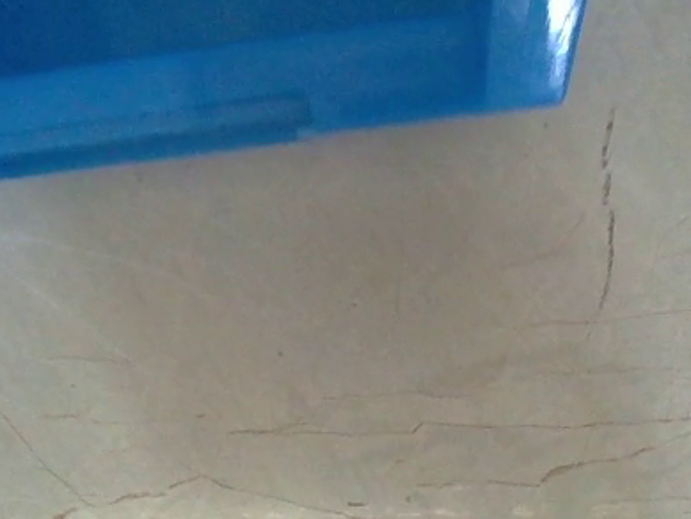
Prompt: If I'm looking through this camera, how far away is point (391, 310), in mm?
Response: 171 mm

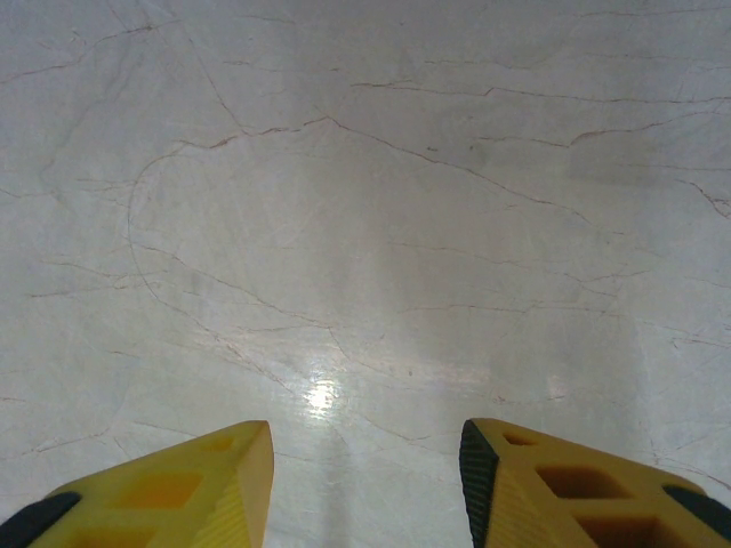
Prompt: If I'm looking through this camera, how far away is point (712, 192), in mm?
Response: 152 mm

